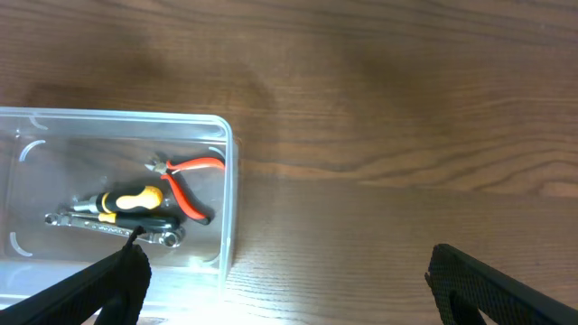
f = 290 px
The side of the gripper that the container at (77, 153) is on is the left.
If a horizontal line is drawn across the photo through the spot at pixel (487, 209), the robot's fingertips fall below it.
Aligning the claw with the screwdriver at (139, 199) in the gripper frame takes 6.8 in to the left and 4.4 in down.
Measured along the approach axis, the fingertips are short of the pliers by 10.1 in.
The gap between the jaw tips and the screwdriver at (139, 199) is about 11.8 in.
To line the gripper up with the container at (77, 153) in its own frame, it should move 10.7 in to the left and 2.9 in down.
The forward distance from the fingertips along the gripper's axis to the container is 10.7 in.
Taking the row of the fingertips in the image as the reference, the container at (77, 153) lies above it.
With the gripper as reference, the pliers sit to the left.
